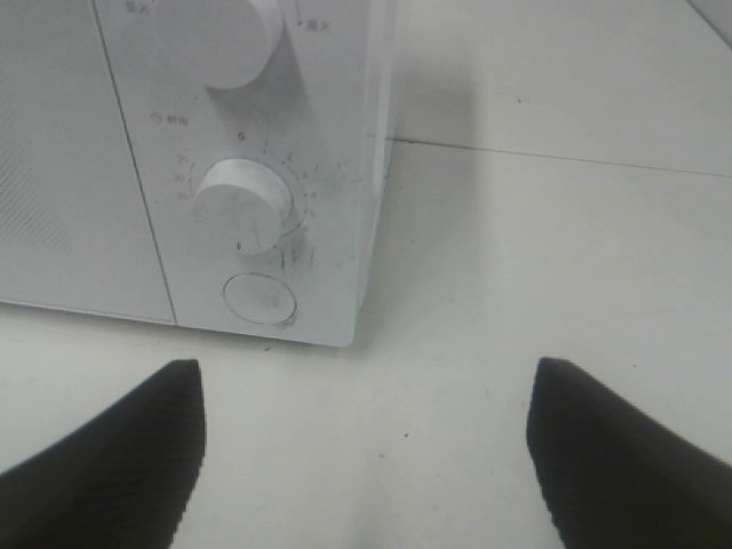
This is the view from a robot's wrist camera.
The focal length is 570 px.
[request] Looking at this photo, what's the depth of the surface at (41, 243)?
[reply] 0.270 m
[request] From this vantage point, how far off is the surface at (580, 217)?
[reply] 0.428 m
[request] What's the depth to the surface at (17, 54)?
[reply] 0.208 m
[request] what depth is the surface at (327, 413) at
[reply] 0.284 m
